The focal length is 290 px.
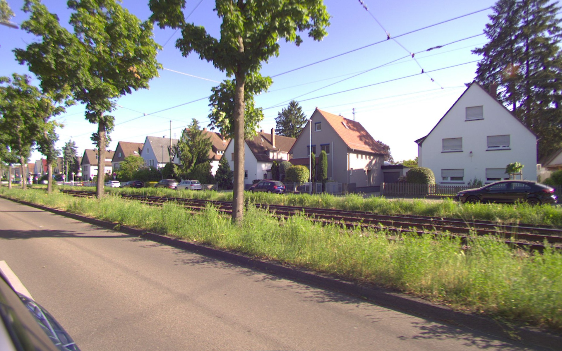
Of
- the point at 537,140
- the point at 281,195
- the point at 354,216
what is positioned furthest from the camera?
the point at 537,140

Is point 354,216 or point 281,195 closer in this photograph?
point 354,216

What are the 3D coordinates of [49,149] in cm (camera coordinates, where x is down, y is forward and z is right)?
(-167, 2042, -1587)

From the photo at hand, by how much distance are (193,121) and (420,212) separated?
41.1 metres

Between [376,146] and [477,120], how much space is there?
15526mm

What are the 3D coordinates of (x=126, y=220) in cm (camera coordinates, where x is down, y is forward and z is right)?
(139, 893, -460)

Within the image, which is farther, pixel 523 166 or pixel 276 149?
pixel 276 149

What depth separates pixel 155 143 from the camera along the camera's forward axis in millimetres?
66068

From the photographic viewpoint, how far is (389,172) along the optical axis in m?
39.5

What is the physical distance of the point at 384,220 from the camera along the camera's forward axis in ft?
37.3

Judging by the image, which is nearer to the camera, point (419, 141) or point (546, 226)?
point (546, 226)

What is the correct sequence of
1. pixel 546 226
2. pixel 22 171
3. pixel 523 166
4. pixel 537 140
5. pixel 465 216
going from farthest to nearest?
pixel 22 171, pixel 537 140, pixel 523 166, pixel 465 216, pixel 546 226

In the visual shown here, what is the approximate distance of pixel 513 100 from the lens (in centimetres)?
4213

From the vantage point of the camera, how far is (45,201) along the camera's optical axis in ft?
56.7

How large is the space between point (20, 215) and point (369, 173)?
3395 centimetres

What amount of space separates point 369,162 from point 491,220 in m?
27.6

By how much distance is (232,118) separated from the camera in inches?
299

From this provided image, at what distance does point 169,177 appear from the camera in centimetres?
4716

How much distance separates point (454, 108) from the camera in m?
26.4

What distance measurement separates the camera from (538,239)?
7.43 m

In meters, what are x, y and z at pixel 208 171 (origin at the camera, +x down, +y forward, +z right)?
(-0.39, 43.74, -10.23)

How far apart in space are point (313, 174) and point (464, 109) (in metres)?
15.3

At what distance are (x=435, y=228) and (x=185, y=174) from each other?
126 ft
